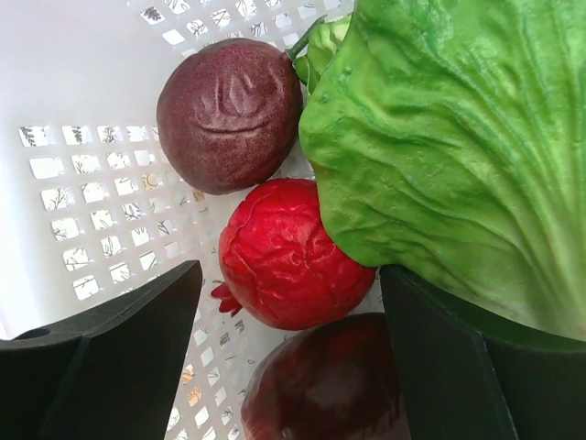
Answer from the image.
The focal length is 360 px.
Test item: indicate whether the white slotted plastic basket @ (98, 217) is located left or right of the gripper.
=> left
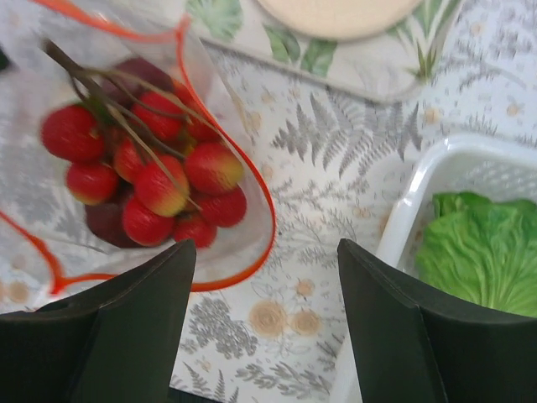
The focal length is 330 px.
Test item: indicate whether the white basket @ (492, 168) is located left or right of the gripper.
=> right
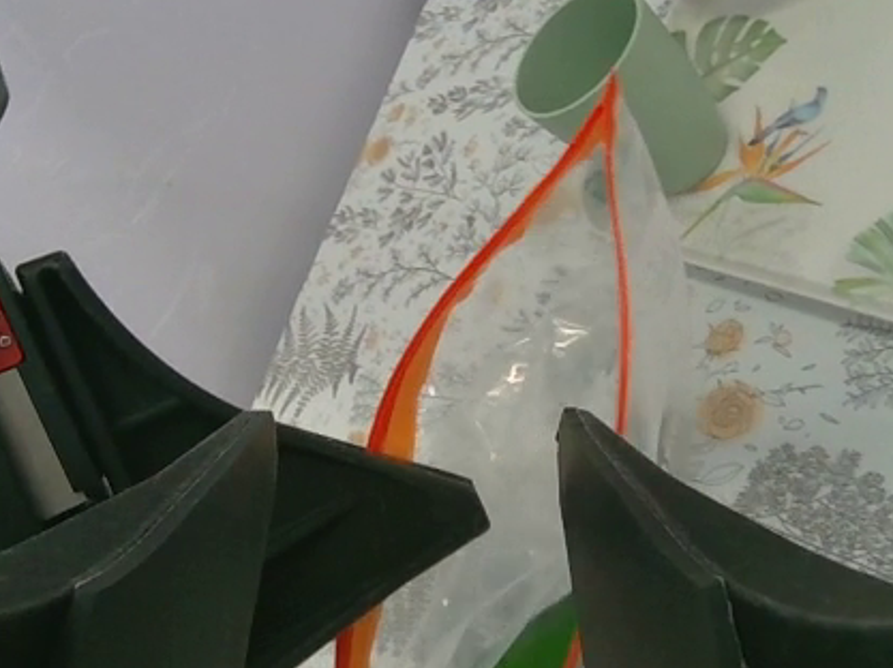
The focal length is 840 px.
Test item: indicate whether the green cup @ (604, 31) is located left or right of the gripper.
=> right
